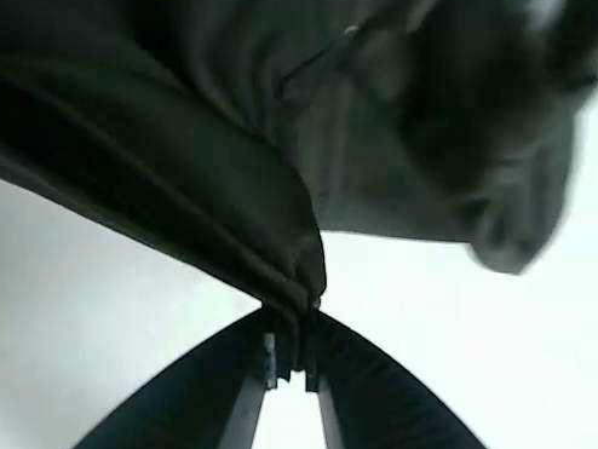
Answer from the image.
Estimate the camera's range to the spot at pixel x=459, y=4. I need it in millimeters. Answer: 124 mm
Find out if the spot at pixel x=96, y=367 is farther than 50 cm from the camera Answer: no
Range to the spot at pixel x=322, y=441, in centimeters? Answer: 21.0 cm
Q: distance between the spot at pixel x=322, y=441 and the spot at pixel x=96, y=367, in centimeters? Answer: 9.0 cm
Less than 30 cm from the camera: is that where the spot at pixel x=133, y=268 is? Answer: yes
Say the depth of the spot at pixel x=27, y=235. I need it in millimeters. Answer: 178 mm
